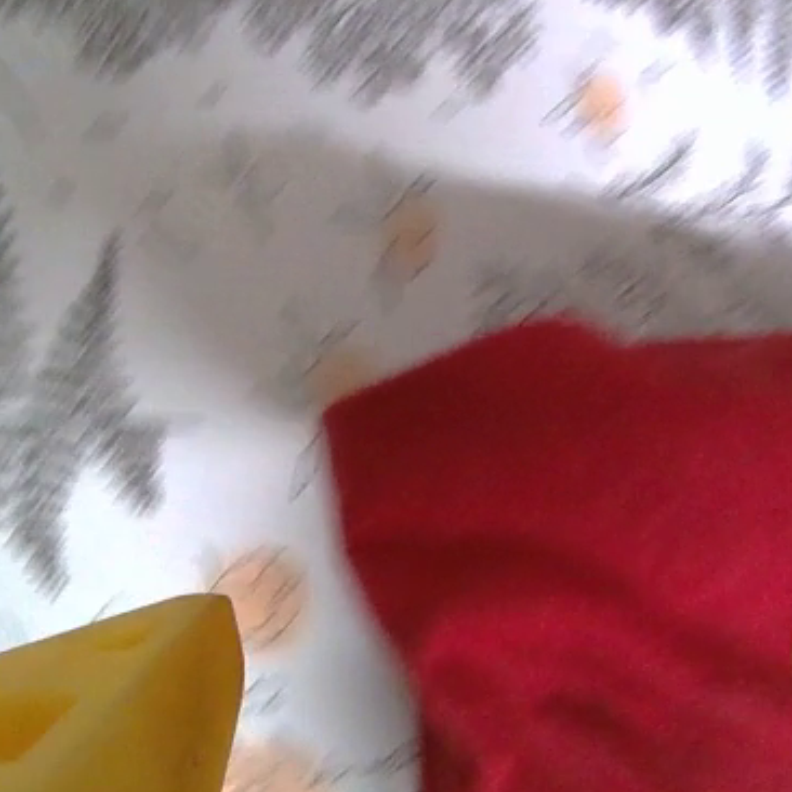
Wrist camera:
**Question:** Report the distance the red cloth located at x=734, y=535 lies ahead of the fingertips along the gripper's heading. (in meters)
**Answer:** 0.040 metres or so.

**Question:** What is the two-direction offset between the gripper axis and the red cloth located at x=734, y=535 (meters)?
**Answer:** It's 0.036 metres right and 0.021 metres down.

